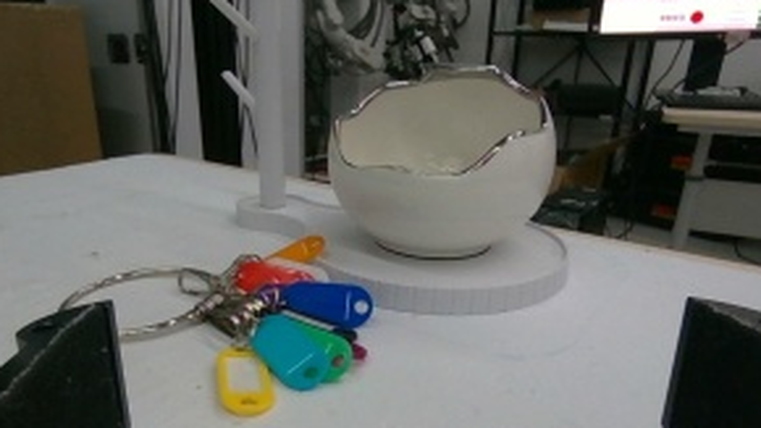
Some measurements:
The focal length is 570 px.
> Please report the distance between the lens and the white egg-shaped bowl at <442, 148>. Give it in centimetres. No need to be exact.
About 38 centimetres.
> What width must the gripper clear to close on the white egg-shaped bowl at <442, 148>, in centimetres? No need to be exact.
About 12 centimetres.
